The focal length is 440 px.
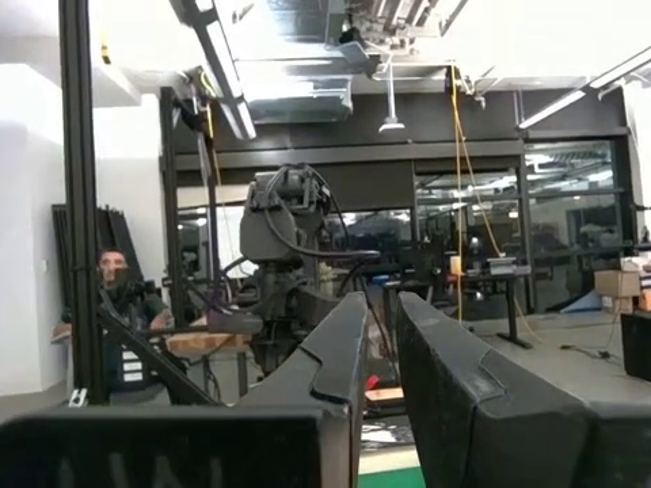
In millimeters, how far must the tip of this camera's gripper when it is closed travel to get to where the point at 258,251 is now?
382

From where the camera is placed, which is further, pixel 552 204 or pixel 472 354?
pixel 552 204

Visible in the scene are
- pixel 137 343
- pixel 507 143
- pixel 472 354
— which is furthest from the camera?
pixel 507 143

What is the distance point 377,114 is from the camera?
499.7 centimetres

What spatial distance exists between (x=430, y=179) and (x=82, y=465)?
5.17 metres

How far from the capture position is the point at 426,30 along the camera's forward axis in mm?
3598

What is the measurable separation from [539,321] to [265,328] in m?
5.34

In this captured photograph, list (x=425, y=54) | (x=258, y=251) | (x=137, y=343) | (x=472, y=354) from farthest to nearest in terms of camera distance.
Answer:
(x=425, y=54)
(x=137, y=343)
(x=258, y=251)
(x=472, y=354)

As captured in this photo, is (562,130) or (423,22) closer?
(423,22)

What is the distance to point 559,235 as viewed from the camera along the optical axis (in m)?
5.10

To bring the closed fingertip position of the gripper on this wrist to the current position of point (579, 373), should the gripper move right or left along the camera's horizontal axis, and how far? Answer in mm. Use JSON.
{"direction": "right", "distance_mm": 2048}

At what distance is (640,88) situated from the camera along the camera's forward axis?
490.9cm

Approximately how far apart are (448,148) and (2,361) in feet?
15.47

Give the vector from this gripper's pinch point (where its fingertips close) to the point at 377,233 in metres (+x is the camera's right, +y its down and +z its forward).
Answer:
(0.569, -0.133, 4.806)

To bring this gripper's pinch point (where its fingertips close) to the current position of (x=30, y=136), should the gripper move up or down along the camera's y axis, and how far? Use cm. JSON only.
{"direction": "up", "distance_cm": 91.9}

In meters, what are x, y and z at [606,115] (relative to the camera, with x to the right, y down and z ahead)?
(3.377, -1.538, 5.093)

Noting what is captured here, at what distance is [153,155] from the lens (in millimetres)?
4651

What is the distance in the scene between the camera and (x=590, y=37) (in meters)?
4.01

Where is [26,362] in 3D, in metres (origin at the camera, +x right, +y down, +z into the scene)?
(-2.446, 0.973, 3.748)

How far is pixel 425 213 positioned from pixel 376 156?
847mm

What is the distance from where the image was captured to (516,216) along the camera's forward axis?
503.4 centimetres

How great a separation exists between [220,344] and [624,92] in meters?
5.70

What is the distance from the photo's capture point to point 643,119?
4.85 metres

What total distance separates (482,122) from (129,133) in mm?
3845

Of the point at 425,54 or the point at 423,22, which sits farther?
the point at 425,54

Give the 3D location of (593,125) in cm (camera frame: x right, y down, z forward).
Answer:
(320.0, -141.8, 508.4)

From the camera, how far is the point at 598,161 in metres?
5.15
